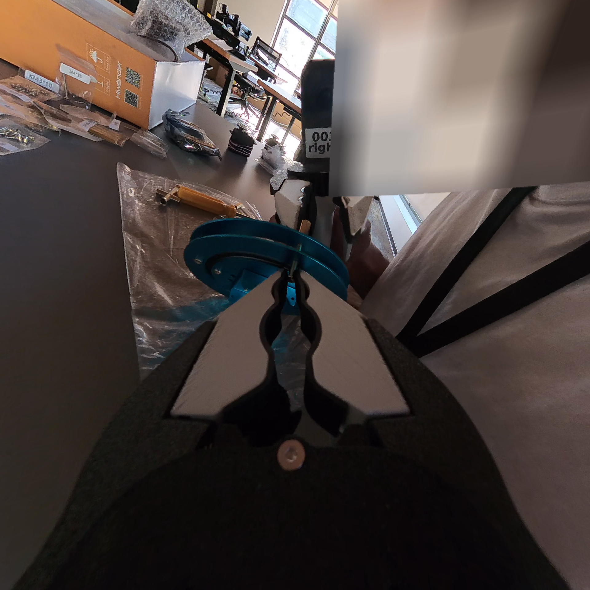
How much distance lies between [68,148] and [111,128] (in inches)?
3.58

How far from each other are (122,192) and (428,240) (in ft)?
1.091

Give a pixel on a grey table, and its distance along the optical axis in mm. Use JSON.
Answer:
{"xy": [57, 287], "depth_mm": 163}

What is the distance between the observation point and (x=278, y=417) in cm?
17.6

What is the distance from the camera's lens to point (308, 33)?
15.297ft

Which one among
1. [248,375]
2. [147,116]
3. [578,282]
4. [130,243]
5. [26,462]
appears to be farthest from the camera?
[147,116]

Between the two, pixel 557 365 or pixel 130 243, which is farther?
pixel 130 243

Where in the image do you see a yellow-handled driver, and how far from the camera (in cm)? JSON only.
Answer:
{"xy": [204, 199], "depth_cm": 29.8}

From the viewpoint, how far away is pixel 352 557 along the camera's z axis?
0.039 meters

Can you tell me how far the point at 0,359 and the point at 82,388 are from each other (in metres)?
0.040

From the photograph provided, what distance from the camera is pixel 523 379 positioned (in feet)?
0.551

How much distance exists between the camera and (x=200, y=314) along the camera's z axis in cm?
20.3

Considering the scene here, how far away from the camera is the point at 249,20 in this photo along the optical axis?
14.576 ft

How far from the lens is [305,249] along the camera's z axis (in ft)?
0.461

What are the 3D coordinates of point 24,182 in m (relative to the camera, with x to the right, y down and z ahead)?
(-0.223, -0.092, 0.204)

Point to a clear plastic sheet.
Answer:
(153, 242)

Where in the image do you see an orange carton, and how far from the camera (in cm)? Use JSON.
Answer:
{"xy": [46, 38], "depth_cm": 29.8}

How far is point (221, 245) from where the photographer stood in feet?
0.453

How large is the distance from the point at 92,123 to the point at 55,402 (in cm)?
34.8

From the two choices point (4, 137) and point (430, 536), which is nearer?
point (430, 536)

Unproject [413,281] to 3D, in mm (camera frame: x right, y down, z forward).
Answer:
(131, -15, 274)
